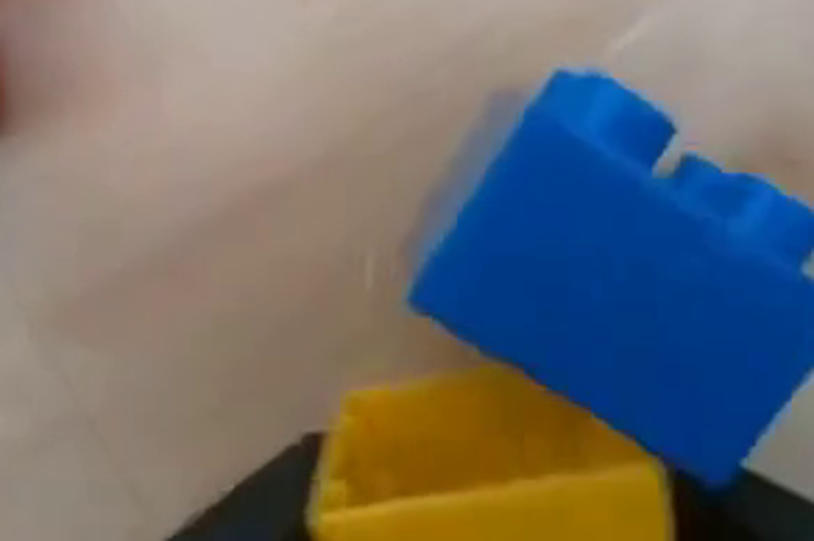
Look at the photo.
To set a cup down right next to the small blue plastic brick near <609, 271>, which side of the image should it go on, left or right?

right

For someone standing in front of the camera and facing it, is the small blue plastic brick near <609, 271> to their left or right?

left

